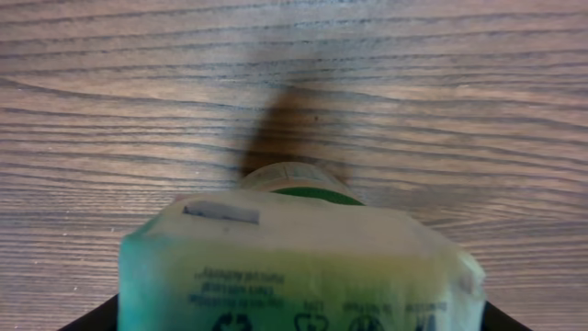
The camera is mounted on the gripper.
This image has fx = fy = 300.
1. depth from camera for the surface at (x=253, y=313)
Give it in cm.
6.0 centimeters.
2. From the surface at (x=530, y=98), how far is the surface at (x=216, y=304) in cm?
17.4 centimeters.
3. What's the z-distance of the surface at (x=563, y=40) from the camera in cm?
14.2 centimeters.
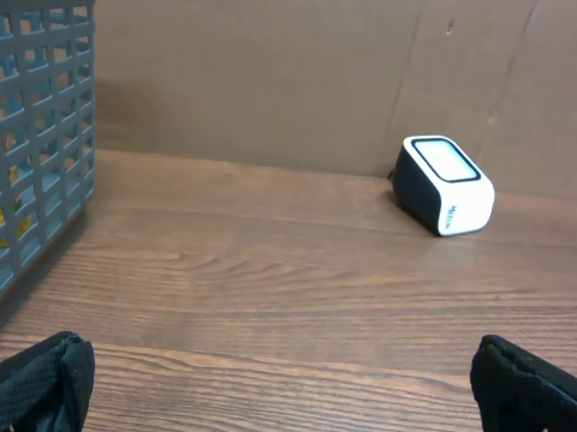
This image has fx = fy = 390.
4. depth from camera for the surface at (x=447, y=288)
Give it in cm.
40.4 centimeters.
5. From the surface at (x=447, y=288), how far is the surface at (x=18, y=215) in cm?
38.5 centimeters.
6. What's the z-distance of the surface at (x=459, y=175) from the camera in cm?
49.3 centimeters.
